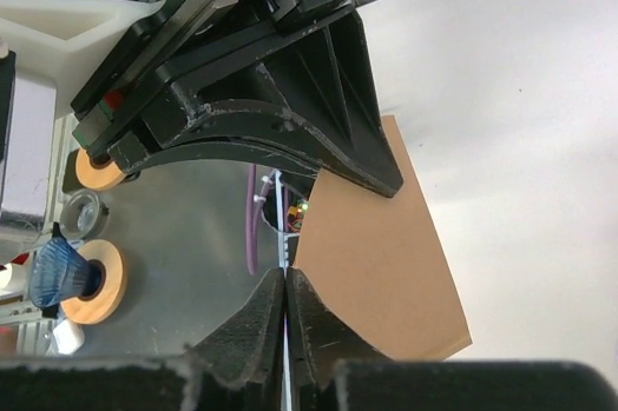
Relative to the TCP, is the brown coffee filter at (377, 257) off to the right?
Yes
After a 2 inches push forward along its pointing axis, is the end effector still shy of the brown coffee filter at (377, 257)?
No
